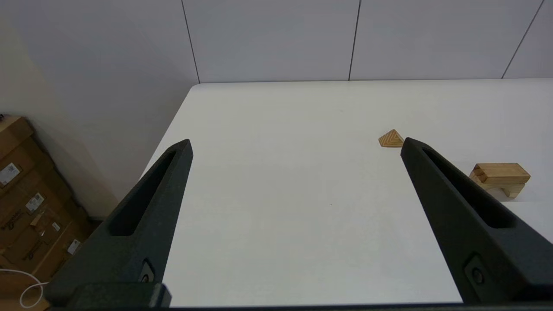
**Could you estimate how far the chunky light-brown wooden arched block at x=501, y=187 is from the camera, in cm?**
40.2 cm

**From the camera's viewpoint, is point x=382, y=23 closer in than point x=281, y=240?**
Nope

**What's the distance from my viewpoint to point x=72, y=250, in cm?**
116.1 cm

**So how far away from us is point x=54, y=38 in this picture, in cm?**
68.0 cm

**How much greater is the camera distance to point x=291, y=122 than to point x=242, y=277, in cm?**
25.0 cm

